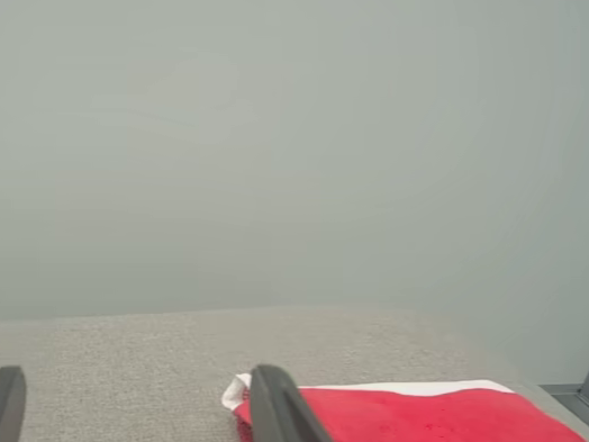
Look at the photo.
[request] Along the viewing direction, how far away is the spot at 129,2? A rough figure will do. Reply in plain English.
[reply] The spot at 129,2 appears at a camera distance of 0.58 meters.
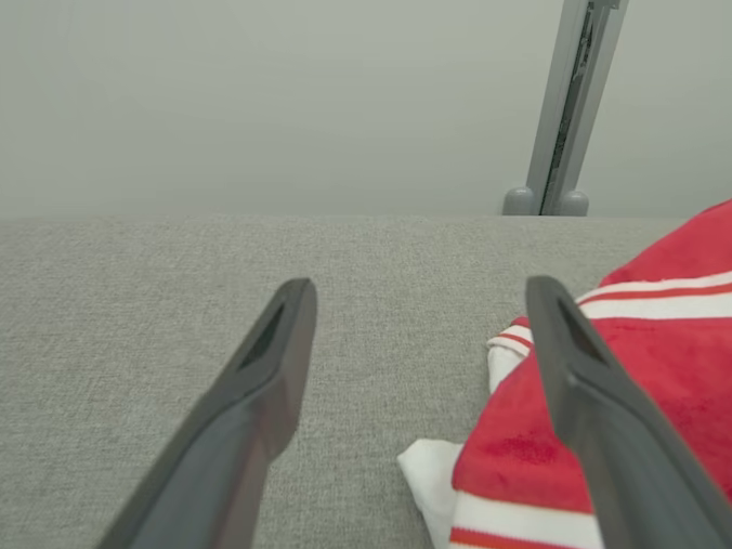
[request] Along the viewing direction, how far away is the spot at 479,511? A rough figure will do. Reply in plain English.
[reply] The spot at 479,511 appears at a camera distance of 0.13 meters.
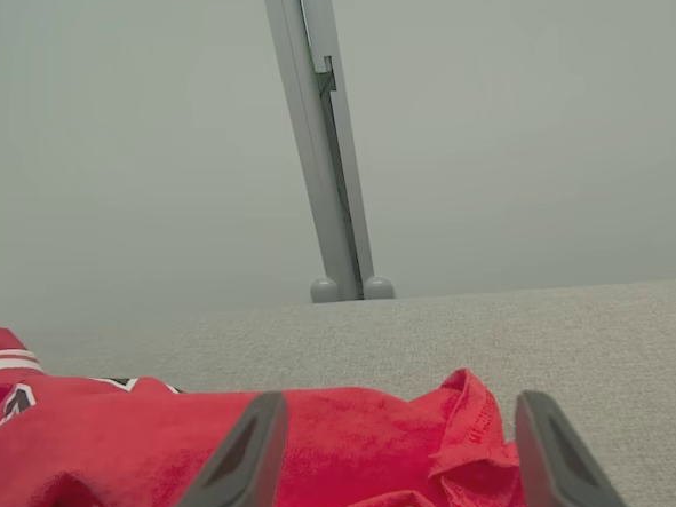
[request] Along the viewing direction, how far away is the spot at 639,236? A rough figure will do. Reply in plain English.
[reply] The spot at 639,236 appears at a camera distance of 0.66 meters.
